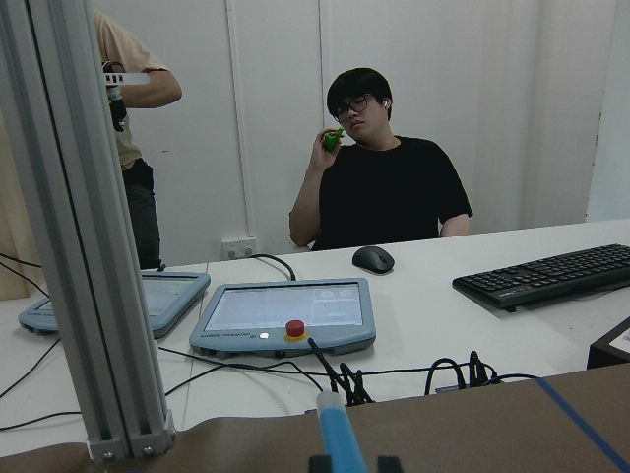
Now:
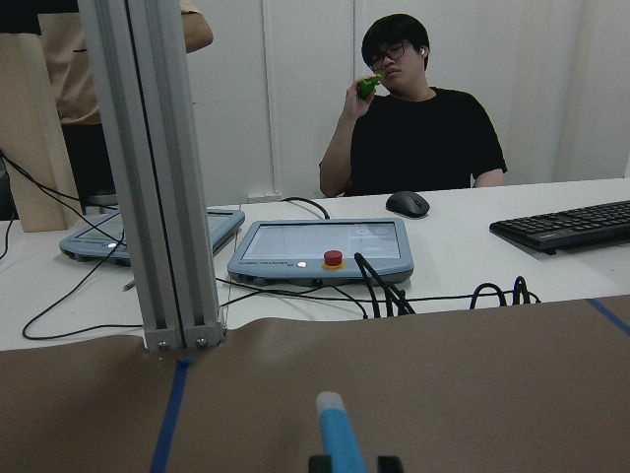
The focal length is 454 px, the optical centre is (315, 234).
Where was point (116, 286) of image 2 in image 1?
hidden
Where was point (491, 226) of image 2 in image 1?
[454, 282]
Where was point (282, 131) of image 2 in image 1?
[254, 176]
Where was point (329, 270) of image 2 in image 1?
[291, 341]
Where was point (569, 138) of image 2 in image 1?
[532, 177]
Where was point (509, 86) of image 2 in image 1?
[473, 128]
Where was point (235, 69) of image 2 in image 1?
[206, 118]
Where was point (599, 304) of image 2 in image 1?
[548, 384]
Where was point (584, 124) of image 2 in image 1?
[545, 164]
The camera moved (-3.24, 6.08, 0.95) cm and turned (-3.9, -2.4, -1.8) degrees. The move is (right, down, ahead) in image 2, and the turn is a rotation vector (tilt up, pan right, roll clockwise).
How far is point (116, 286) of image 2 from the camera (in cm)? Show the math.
Match in image 1: hidden, so can't triangulate
Depth by eye ≈ 75.1 cm
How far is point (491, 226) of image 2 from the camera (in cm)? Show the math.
Match in image 1: (454, 282)
Lens distortion: small
Corrected for the turn = (454, 282) rotated by (3.9, 2.4, 1.8) degrees = (473, 256)
Disparity in y = 256 − 226 = 30 px
Pixels from centre = 256 − 234 = 22 px
Depth = (focal length × move down − pixels from centre × move ahead) ÷ disparity = (454 × 6.08 − 22 × 0.95) ÷ 30 = (2760.32 − 20.9) ÷ 30 = 2739.42 ÷ 30 = 91.3 cm
